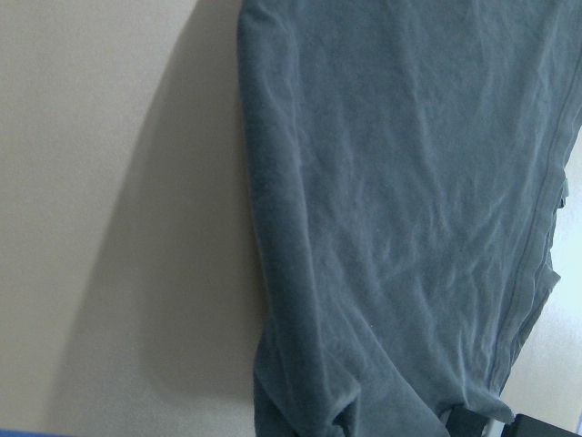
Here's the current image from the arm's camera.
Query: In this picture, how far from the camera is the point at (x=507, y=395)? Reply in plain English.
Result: Its depth is about 38.2 cm.
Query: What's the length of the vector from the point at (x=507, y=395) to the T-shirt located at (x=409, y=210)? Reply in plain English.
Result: It comes to 23.2 cm.
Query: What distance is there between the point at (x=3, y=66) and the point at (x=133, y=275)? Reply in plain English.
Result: About 9.0 cm apart.
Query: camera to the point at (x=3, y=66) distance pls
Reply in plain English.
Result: The depth is 14.8 cm.
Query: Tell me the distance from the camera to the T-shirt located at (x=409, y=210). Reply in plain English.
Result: I'd say 27.0 cm.
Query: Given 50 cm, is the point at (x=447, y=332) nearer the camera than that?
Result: yep
